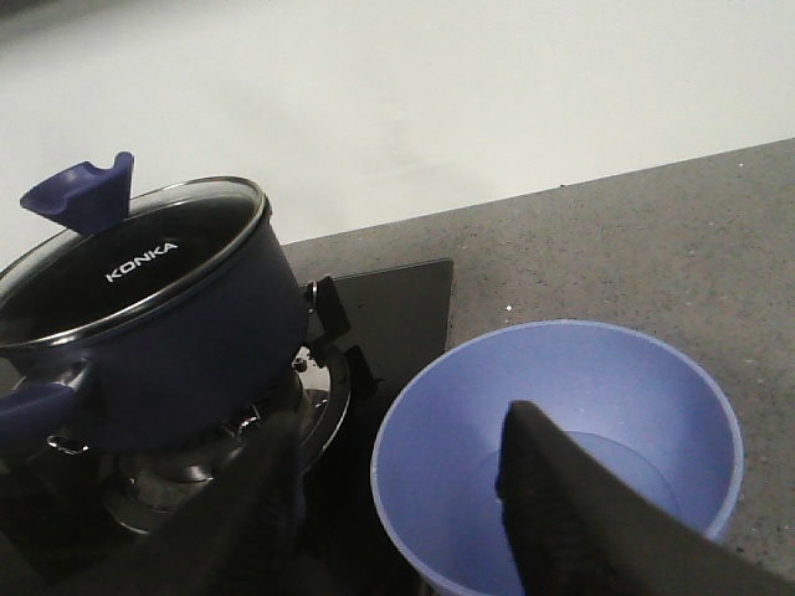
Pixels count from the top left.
Would someone who claims the pot at <155, 316> lies left of the image centre be mistaken? Answer: no
Which image half, left or right, should the arm drop a lid in so it is on the other side from the pot at <155, 316>? Answer: right
